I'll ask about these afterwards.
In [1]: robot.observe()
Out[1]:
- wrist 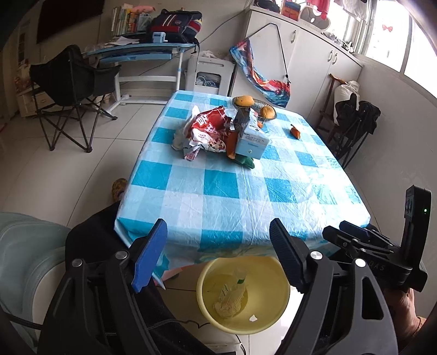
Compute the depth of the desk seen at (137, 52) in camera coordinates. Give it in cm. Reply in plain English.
Maybe 81.2 centimetres.
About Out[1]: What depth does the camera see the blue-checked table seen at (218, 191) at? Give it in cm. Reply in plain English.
Estimated at 25.4 centimetres.
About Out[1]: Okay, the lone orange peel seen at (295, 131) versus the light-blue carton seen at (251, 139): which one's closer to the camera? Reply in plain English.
The light-blue carton is closer.
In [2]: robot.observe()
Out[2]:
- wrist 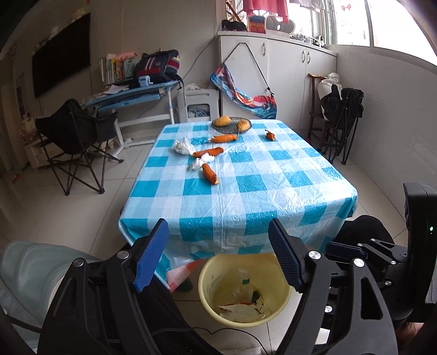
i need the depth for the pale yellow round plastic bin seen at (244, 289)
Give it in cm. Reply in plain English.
I'd estimate 42.4 centimetres.
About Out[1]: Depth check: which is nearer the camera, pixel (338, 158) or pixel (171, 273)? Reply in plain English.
It's pixel (171, 273).
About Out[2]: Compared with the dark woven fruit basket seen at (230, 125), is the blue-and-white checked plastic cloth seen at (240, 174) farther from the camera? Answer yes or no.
no
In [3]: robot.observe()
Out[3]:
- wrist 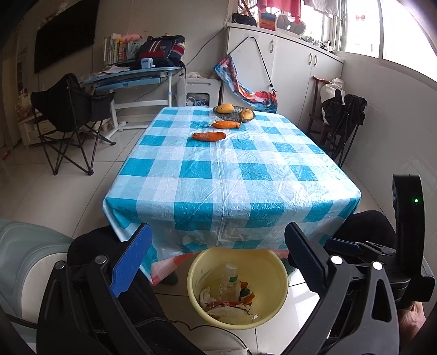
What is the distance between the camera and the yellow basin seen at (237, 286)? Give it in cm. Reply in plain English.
The yellow basin seen at (237, 286) sits about 40.6 centimetres away.
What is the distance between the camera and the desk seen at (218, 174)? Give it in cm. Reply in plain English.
Roughly 28.9 centimetres from the viewpoint.
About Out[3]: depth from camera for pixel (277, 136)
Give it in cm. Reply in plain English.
I'd estimate 45.6 centimetres.
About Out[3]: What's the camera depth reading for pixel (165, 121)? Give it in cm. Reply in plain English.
Somewhere near 47.8 centimetres.
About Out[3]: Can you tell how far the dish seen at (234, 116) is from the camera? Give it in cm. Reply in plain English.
Close to 53.6 centimetres.
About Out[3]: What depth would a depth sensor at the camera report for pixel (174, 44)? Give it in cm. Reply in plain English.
90.6 centimetres or so.
